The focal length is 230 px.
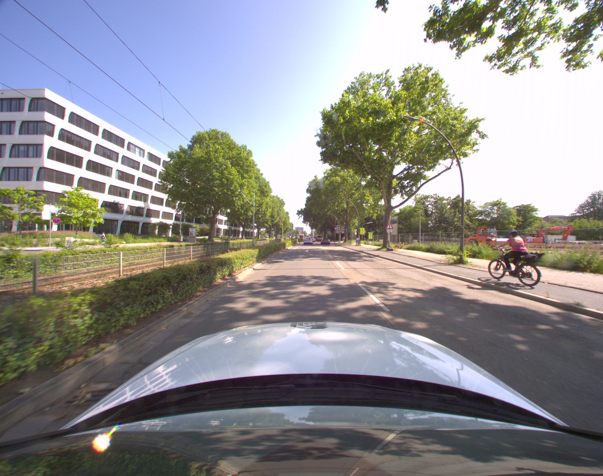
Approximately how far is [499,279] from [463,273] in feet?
5.10

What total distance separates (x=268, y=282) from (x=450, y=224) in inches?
1978

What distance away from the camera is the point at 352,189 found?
45148mm

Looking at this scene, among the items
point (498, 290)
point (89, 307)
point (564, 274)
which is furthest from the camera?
point (564, 274)

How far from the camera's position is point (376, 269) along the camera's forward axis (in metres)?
10.4

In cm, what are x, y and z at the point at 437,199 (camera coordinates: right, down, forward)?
(3017, -842, 5160)

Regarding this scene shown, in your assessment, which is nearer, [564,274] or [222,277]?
[222,277]

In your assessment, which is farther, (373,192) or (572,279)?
(373,192)

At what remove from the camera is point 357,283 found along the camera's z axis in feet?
23.5

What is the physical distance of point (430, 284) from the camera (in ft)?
24.2

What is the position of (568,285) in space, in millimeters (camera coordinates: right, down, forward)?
(8056, 1473, 6906)

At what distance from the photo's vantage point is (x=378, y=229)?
252 feet

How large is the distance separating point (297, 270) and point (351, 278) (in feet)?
8.65

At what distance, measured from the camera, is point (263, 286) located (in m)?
6.84

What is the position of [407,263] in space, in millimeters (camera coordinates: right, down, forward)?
(6110, 1574, 13550)

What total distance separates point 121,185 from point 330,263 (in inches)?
2192

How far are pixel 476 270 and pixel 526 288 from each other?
359cm

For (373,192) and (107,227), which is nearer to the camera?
(373,192)

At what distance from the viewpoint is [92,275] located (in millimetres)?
8243

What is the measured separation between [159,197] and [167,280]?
6747 centimetres

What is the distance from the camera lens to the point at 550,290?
6.31 m

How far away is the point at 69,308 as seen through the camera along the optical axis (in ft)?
8.80

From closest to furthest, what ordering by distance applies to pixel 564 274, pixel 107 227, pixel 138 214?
pixel 564 274 → pixel 107 227 → pixel 138 214
